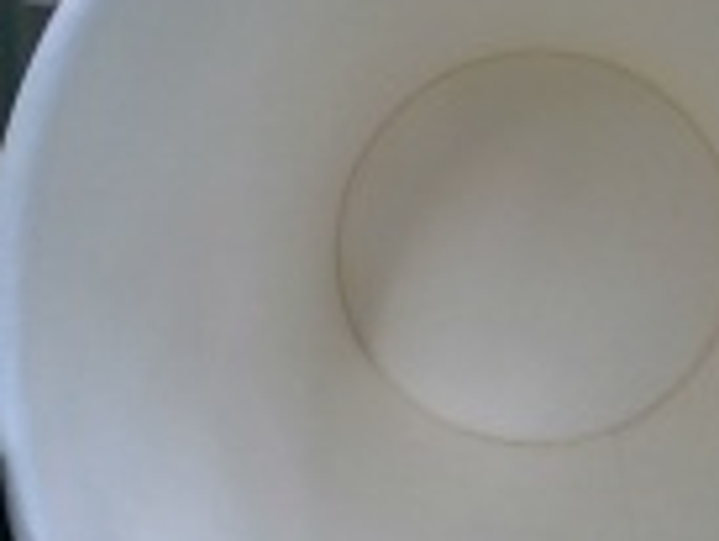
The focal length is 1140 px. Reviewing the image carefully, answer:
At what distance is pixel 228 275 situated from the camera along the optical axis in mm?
107

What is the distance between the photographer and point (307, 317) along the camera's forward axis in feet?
0.42

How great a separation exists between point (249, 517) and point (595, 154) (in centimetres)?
5.9

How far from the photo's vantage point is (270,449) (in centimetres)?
10.9

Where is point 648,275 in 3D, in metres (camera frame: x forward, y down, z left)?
(0.132, 0.001, -0.033)

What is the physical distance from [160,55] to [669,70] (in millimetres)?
54

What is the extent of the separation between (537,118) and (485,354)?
3.0cm

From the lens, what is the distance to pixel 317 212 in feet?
0.43

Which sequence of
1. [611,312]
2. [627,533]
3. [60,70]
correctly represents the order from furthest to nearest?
[611,312] > [627,533] > [60,70]

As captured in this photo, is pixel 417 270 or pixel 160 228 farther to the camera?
pixel 417 270

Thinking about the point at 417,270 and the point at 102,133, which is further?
the point at 417,270

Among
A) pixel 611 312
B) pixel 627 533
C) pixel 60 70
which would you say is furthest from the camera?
pixel 611 312

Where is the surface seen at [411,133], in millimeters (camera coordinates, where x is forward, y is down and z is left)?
(133, -15, -6)

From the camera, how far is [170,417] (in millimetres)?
95

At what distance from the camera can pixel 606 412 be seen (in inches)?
5.42

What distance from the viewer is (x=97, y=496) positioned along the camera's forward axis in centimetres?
8.5

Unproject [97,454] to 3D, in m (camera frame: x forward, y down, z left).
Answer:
(0.086, 0.014, 0.020)

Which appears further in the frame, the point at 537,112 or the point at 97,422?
the point at 537,112

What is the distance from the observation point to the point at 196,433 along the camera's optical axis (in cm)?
9.7

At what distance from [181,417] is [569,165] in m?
0.06

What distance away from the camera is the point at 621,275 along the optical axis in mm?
133

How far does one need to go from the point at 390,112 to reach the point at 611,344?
0.04 meters
